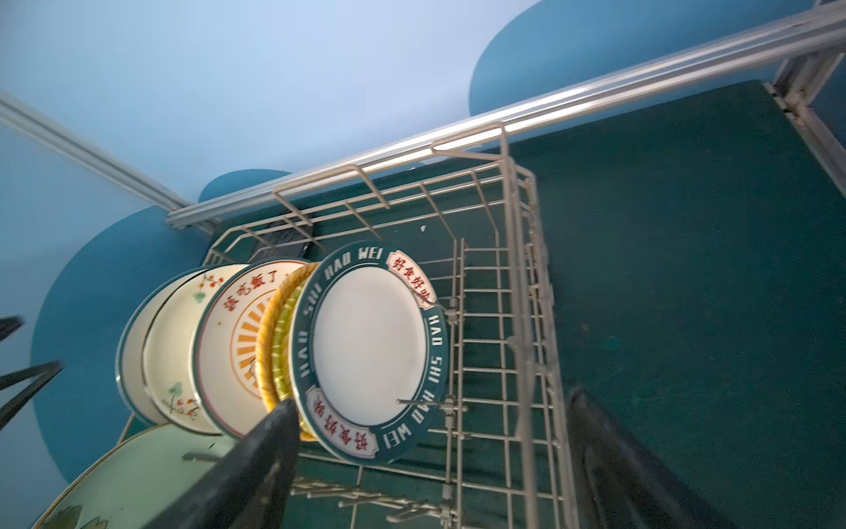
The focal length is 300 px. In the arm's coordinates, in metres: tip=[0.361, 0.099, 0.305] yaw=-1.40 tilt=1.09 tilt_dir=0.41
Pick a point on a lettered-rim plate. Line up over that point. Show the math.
Lettered-rim plate: pixel (224, 340)
Going straight down, the gripper lands at: (531, 434)
Error right in the image ≈ -0.286 m
Error up in the image ≈ 0.083 m
Image right, in the arm's axes = (cos(yaw), sin(yaw)) = (cos(-1.40), sin(-1.40)) = (0.170, -0.985)
Image up, in the arm's axes = (-sin(yaw), cos(yaw)) = (0.985, 0.170)
Move = error right * image right + error up * image up = -0.286 * (0.170, -0.985) + 0.083 * (0.985, 0.170) = (0.033, 0.296) m
Goal = tip + move = (0.361, 0.099) + (0.033, 0.296) = (0.394, 0.395) m
Distance to move = sqrt(0.033^2 + 0.296^2) = 0.298 m
Lined up before moving (within 0.02 m)? 0.298 >= 0.02, so no
